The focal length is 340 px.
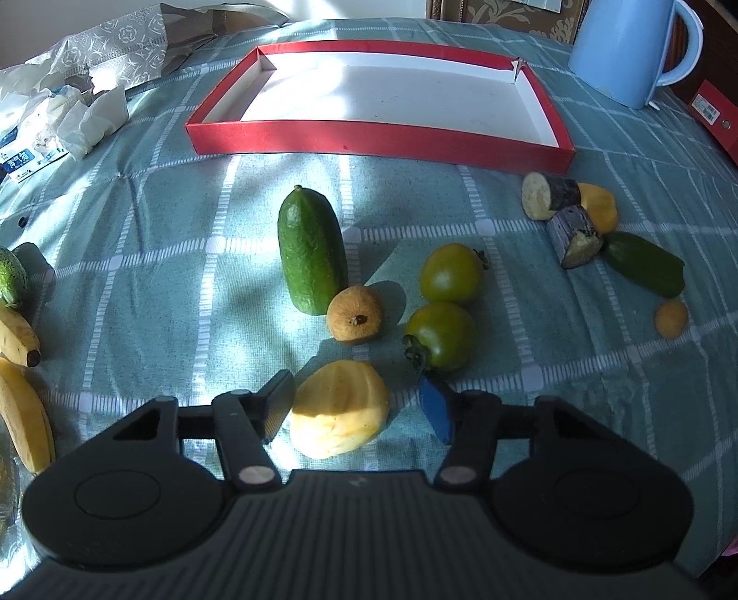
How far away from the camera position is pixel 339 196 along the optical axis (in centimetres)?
23.1

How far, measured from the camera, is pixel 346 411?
0.435 ft

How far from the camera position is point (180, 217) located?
22.6 cm

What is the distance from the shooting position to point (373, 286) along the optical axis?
0.650 ft

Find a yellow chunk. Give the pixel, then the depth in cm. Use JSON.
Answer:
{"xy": [600, 208], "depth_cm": 20.2}

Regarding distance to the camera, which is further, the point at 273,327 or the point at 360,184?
the point at 360,184

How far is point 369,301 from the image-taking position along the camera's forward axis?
0.167m

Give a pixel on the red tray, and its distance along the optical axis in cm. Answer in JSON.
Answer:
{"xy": [378, 139], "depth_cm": 23.0}

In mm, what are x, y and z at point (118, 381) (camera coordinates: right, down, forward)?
(-145, 53, 168)

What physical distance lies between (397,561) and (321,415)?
9.5cm

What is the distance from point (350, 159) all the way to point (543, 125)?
0.192 m

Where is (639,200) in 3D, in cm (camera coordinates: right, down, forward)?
(27.2, -9.0, 24.0)

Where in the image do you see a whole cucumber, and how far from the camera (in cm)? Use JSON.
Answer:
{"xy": [312, 254], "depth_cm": 15.5}

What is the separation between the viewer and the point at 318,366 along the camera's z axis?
0.174 metres

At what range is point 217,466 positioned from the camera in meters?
0.143

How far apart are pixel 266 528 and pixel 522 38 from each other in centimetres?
68.9

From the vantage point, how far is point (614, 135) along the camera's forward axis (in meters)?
0.293

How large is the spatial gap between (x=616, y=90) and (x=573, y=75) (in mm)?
74

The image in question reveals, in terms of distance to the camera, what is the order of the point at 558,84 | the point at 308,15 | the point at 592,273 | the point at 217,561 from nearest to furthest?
1. the point at 217,561
2. the point at 592,273
3. the point at 558,84
4. the point at 308,15

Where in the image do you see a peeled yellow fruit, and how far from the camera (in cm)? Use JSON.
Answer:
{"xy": [339, 411], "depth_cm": 13.3}

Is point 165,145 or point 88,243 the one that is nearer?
point 88,243

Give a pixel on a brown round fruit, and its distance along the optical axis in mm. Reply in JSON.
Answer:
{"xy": [355, 314], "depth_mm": 163}
